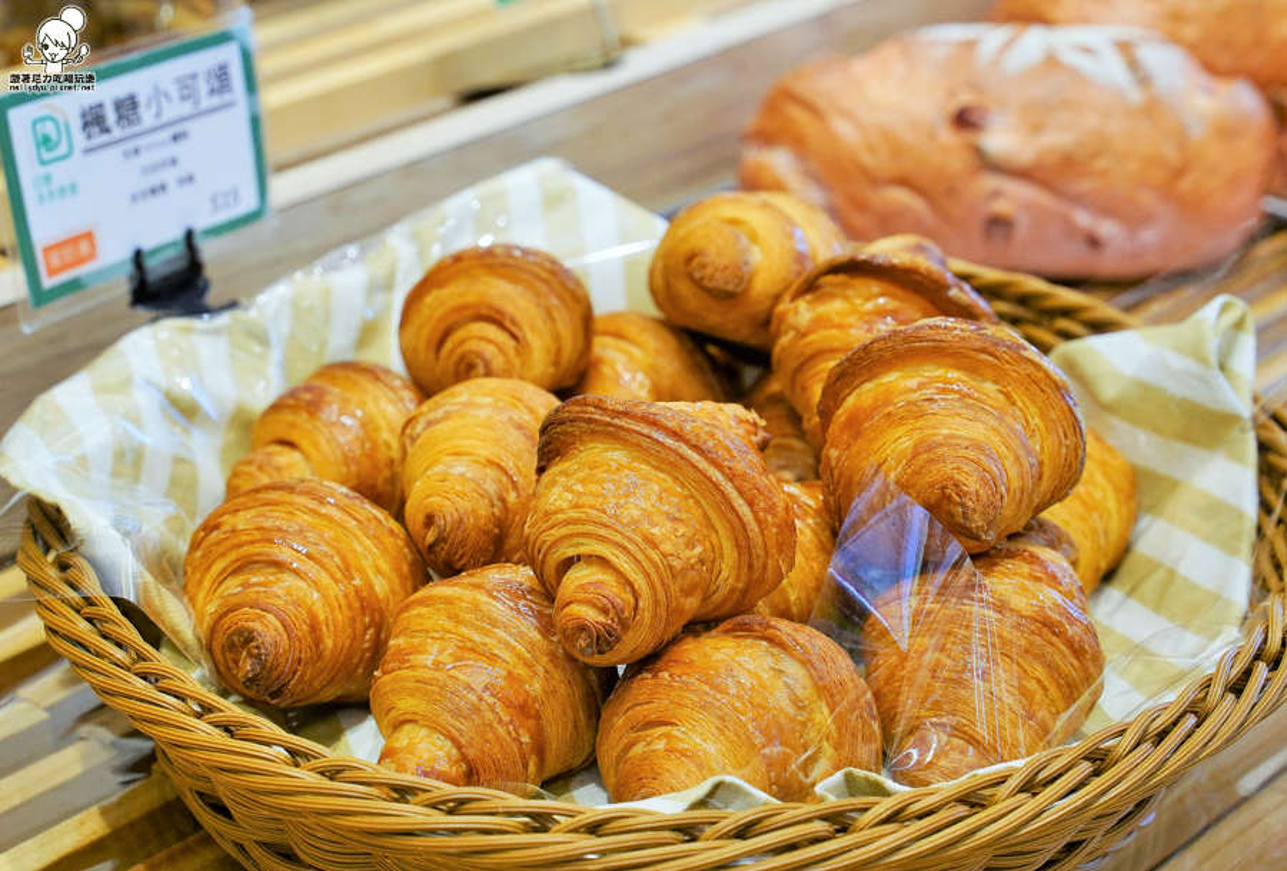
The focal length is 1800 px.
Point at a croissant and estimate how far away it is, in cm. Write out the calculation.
Position in the image: (738, 712)
Endpoints: (601, 730), (870, 698)
Span in pixels = √((870 - 601)² + (730 - 698)²) = 271 px
Actual span ≈ 7.2 cm
Distance from the camera = focal length · actual span / span in pixels = 1800 · 7.2 / 271 = 47.8 cm
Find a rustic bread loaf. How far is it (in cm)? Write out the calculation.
Position in the image: (1024, 149)
Endpoints: (750, 128), (1269, 166)
Span in pixels = √((1269 - 750)² + (166 - 128)²) = 520 px
Actual span ≈ 22.1 cm
Distance from the camera = focal length · actual span / span in pixels = 1800 · 22.1 / 520 = 76.5 cm
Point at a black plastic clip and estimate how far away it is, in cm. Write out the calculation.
Position in the image: (173, 283)
Endpoints: (130, 281), (235, 303)
Span in pixels = √((235 - 130)² + (303 - 281)²) = 107 px
Actual span ≈ 3.9 cm
Distance from the camera = focal length · actual span / span in pixels = 1800 · 3.9 / 107 = 65.6 cm
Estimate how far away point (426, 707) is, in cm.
47.9
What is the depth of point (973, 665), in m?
0.49
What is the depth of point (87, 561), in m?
0.52
